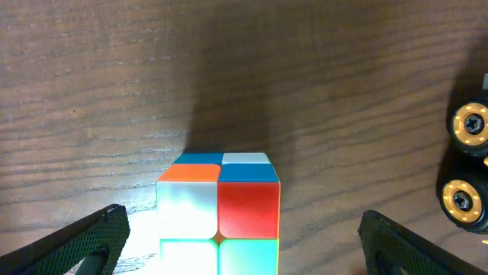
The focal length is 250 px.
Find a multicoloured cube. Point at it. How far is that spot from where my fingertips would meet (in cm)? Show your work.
Where the fingertips would meet: at (241, 227), depth ≈ 9.5 cm
Multicoloured cube: at (217, 187), depth ≈ 9.9 cm
Ahead = object depth − fingertip depth = 9.9 − 9.5 = 0.4 cm
Right of the fingertips ≈ -0.9 cm
Down from the fingertips ≈ -1.5 cm
Total distance = √(ahead² + right² + down²) = √(0.4² + (-0.9)² + (-1.5)²) = 1.8 cm
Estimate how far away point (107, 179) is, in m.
0.148
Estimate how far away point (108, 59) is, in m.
0.138
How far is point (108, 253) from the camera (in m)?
0.086
